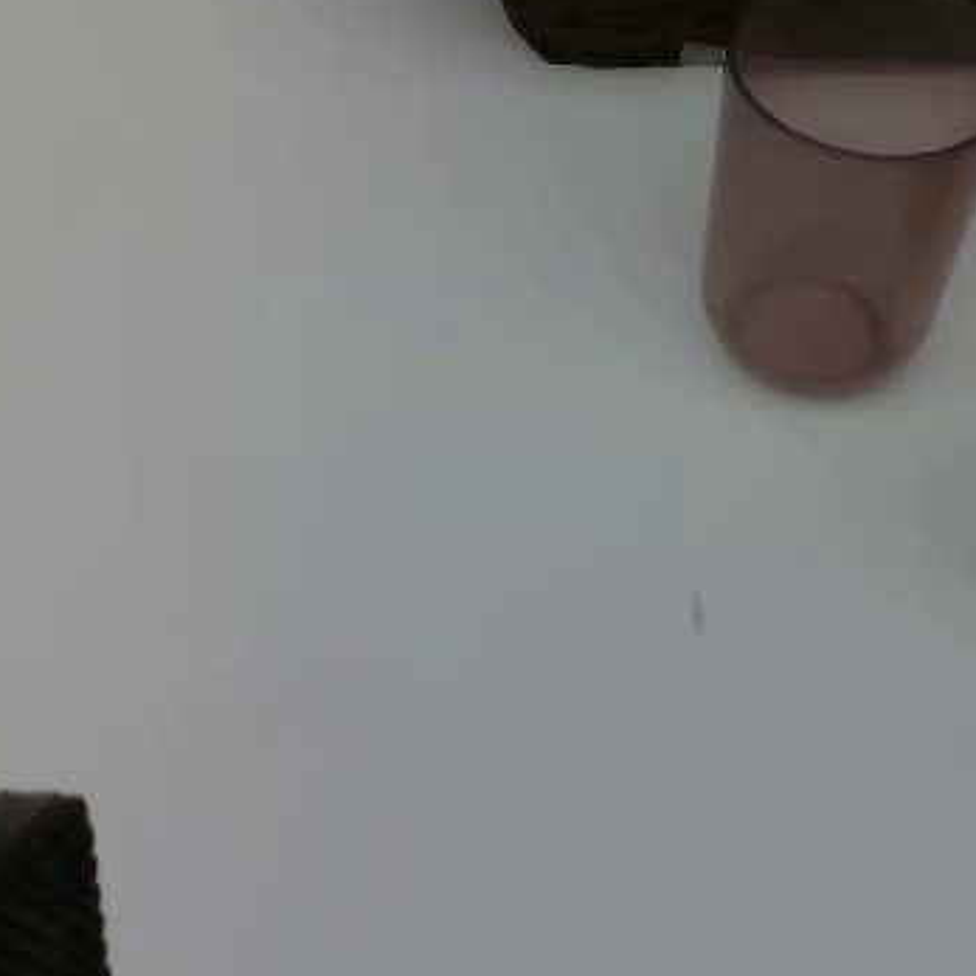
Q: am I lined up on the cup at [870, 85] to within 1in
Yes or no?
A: No
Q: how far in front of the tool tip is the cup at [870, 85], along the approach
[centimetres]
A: It's 30.3cm.
